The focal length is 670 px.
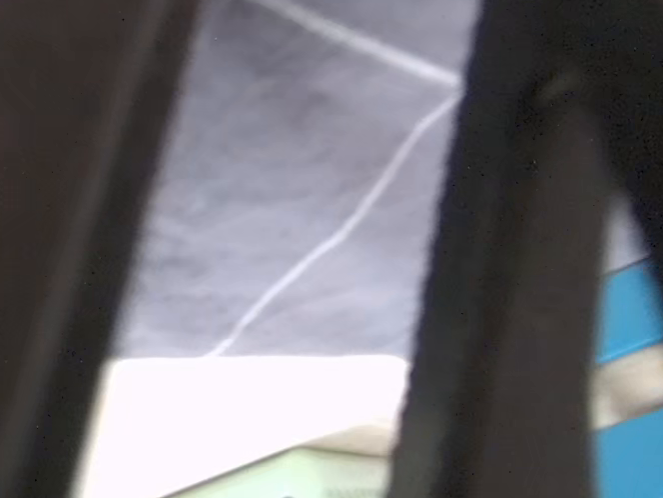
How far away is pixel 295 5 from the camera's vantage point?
10.5 cm

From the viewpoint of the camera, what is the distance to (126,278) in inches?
2.35

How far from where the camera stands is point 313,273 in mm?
167

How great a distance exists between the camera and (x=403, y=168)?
14.5 centimetres

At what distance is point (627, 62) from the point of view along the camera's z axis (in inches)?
3.04

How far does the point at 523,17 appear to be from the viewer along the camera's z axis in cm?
8.9

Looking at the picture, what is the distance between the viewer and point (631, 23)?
0.078 m

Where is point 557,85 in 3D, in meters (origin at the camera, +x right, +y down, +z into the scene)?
(0.023, -0.018, 0.086)

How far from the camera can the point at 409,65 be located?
122mm

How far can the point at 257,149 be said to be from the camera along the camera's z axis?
0.126 m
